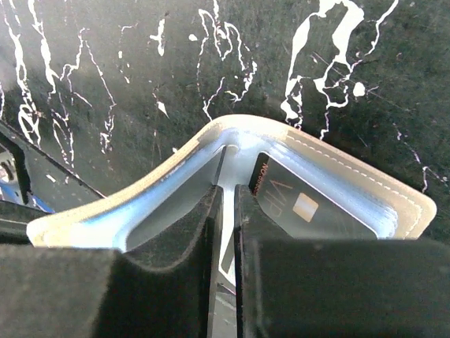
Query: Compute the distance between the fingertips and the thin pale credit card at (x=290, y=194). (Unit: cm) A rough figure will do. Answer in JSON.
Result: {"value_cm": 3}
